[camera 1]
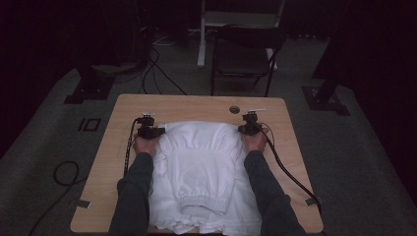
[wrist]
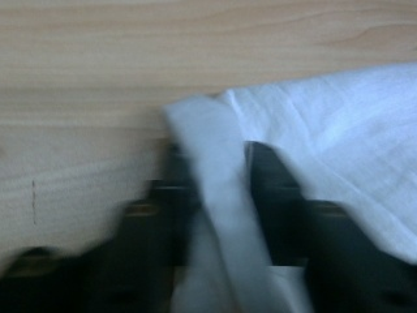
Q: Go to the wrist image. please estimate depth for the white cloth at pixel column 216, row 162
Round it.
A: 10 cm.
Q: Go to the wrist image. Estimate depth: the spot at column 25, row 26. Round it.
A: 12 cm.
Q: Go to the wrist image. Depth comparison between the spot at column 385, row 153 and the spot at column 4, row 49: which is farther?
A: The spot at column 385, row 153.
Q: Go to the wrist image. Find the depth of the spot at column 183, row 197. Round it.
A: 8 cm.
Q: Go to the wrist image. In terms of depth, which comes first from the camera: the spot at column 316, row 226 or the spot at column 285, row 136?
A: The spot at column 316, row 226.
